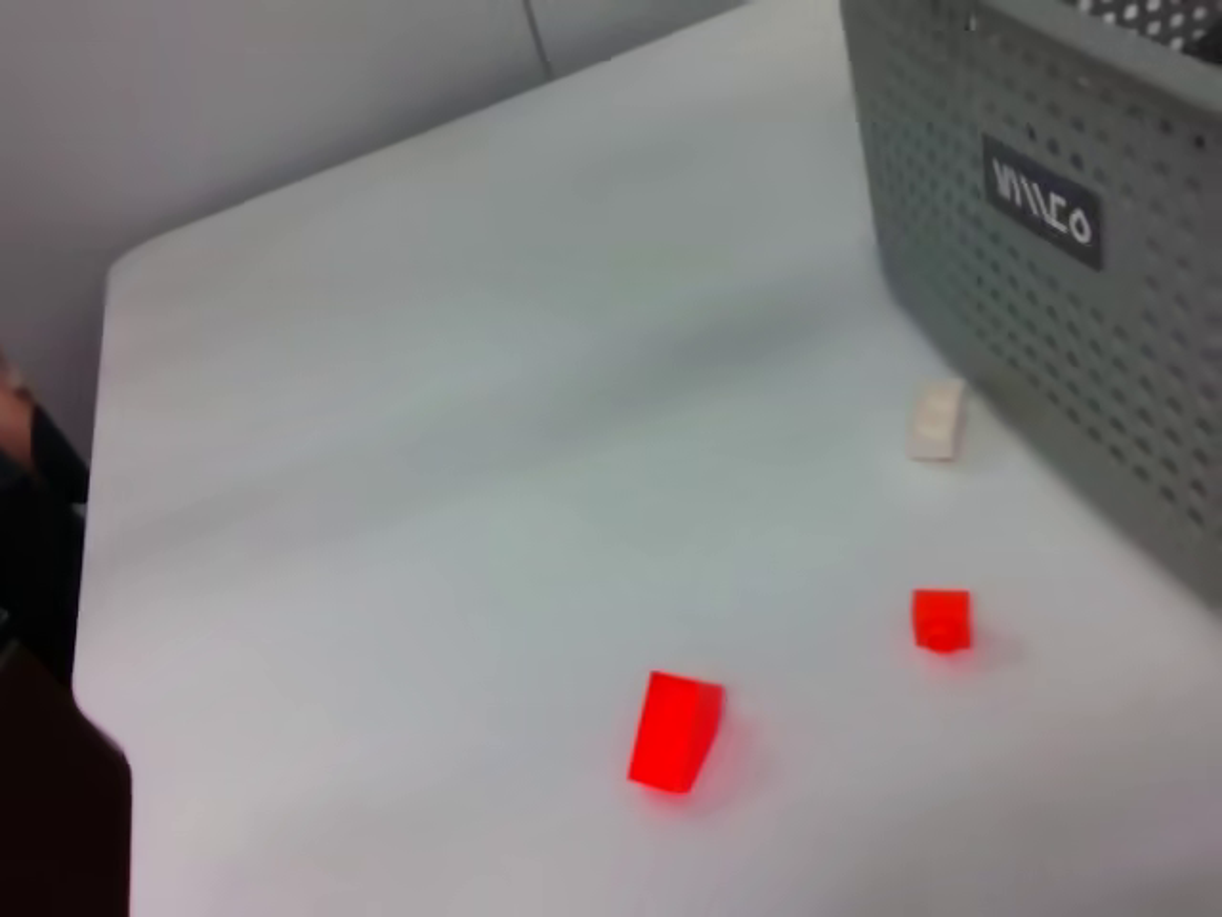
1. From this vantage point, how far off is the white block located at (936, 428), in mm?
395
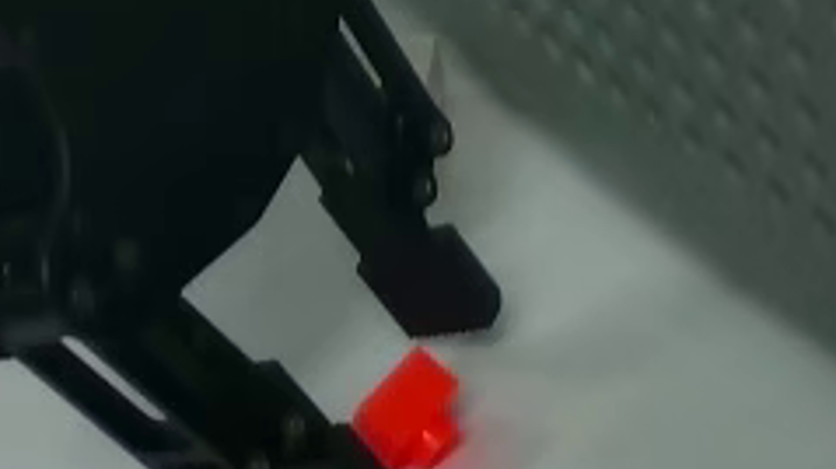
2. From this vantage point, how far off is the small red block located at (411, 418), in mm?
339
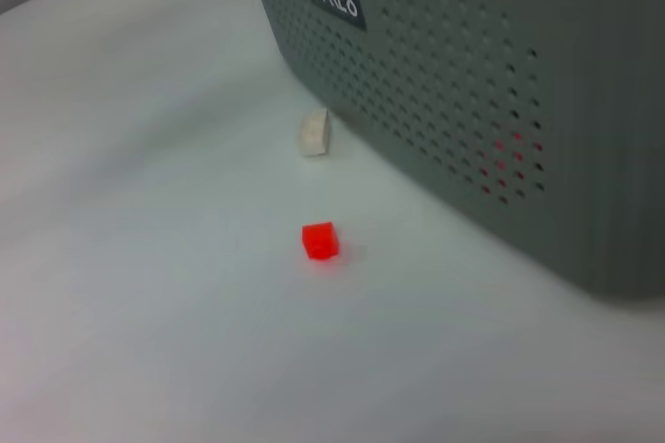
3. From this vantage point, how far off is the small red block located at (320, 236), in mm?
355
